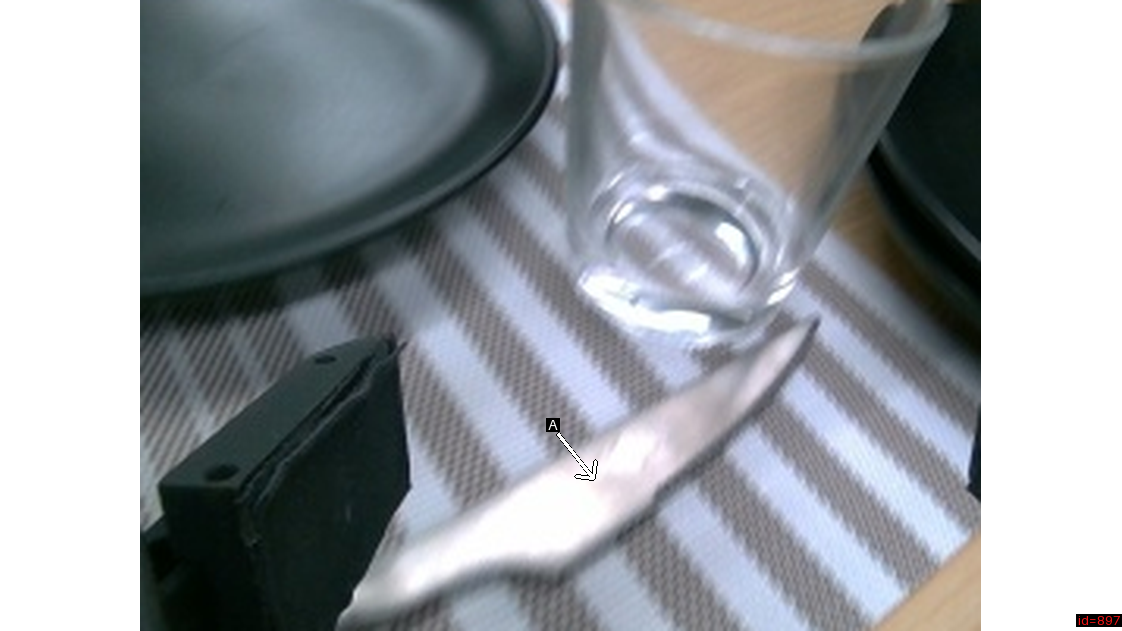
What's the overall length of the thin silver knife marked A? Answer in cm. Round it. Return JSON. {"result_cm": 10}
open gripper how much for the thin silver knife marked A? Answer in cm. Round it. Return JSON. {"result_cm": 2}
